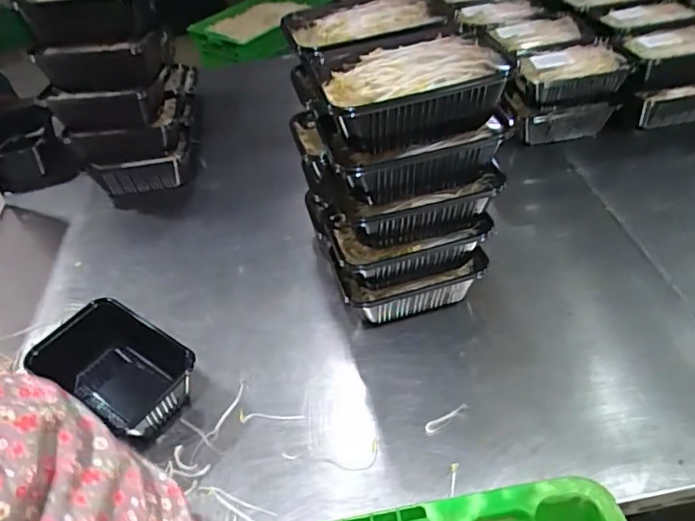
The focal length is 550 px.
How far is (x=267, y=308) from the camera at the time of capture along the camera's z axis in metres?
0.73

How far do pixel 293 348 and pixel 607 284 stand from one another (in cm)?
41.0

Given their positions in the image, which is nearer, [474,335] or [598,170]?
[474,335]

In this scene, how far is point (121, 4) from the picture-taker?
0.73 metres

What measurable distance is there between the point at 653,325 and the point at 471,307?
216mm

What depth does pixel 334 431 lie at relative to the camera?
590mm

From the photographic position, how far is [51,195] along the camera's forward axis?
3.190 ft

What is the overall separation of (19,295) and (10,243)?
14.1cm

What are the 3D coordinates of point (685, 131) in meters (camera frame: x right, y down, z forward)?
(0.589, -0.225, 0.951)

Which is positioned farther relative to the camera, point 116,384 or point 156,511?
point 116,384

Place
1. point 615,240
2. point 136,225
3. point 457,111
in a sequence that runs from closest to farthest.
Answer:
point 457,111, point 615,240, point 136,225

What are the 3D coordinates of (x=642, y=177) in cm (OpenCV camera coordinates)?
(52.6, -14.8, 97.2)

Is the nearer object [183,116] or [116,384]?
[116,384]

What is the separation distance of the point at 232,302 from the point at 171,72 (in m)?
0.48

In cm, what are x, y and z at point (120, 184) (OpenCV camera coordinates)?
(-38.5, -12.9, 92.3)

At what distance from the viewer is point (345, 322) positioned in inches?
27.54

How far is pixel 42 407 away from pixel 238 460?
297 mm

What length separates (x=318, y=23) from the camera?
63.3 cm

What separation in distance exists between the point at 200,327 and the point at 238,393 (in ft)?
0.43

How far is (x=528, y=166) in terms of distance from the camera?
963 mm

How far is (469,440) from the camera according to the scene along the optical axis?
1.870 ft

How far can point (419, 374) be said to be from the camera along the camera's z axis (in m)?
0.63

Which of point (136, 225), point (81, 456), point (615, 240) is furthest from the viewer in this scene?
point (136, 225)
